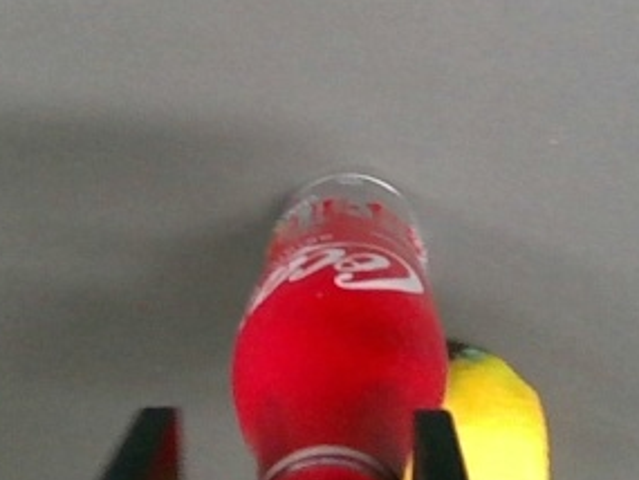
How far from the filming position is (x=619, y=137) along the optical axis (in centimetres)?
29.0

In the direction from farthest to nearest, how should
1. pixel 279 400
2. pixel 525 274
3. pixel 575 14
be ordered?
pixel 525 274 → pixel 575 14 → pixel 279 400

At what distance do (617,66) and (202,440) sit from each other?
0.197m

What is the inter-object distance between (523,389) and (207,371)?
0.111 meters

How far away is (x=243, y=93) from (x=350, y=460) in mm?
169

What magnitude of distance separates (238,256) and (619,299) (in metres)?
0.135

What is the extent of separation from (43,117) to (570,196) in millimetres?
182

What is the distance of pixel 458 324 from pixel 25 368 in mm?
156

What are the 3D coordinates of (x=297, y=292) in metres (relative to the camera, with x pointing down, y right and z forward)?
(0.011, -0.005, 0.194)

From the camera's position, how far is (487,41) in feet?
0.925

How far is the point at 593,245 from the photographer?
30.1cm

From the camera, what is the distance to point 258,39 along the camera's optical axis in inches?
11.15

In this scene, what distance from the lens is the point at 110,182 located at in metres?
0.298

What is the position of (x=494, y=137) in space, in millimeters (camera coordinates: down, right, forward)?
(-35, 59, 291)

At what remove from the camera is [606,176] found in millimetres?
294

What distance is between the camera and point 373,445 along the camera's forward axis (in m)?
0.159

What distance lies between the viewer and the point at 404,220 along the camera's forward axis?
276 mm

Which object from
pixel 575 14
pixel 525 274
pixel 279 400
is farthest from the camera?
pixel 525 274

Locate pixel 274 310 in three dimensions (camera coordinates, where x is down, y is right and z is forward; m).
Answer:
(0.015, -0.010, 0.193)

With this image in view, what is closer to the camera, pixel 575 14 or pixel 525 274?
pixel 575 14

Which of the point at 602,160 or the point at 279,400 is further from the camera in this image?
the point at 602,160

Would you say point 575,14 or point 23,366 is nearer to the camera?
point 575,14

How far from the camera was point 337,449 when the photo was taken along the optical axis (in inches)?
5.86
